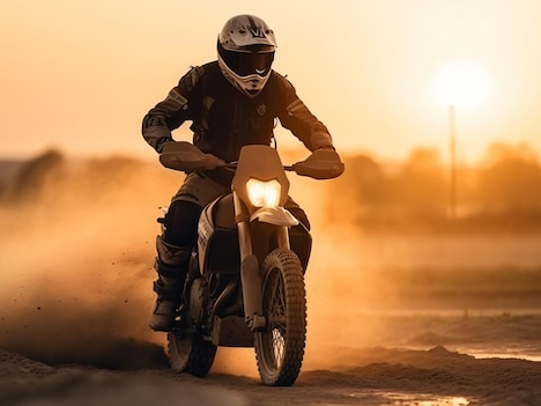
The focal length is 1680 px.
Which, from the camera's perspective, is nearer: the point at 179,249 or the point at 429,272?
the point at 179,249

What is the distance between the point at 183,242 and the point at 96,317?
3.68 metres

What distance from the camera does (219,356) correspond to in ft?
53.6

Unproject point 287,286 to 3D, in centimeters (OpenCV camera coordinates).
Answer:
(12, 61, 1228)

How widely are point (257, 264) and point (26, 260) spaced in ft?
27.8

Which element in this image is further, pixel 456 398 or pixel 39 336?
pixel 39 336

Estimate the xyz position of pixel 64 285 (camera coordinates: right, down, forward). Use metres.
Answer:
(-2.34, 0.93, 18.94)

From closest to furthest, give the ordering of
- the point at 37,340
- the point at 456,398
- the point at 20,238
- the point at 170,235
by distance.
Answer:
1. the point at 456,398
2. the point at 170,235
3. the point at 37,340
4. the point at 20,238

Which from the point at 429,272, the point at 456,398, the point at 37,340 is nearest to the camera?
the point at 456,398

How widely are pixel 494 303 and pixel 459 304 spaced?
72 centimetres

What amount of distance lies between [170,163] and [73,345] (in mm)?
4203

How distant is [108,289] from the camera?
1823 cm

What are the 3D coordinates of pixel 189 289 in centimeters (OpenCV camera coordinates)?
(-70, 75, 1447)

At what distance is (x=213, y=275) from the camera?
45.0 feet

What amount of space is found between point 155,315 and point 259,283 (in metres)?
2.06

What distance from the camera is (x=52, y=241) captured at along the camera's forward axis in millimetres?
21540

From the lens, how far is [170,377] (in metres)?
14.4

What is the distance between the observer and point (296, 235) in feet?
44.0

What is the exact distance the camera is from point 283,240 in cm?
1294

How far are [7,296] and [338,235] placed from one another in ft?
23.4

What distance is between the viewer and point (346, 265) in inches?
1055

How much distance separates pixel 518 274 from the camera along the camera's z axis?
131ft

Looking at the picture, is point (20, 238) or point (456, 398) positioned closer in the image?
point (456, 398)
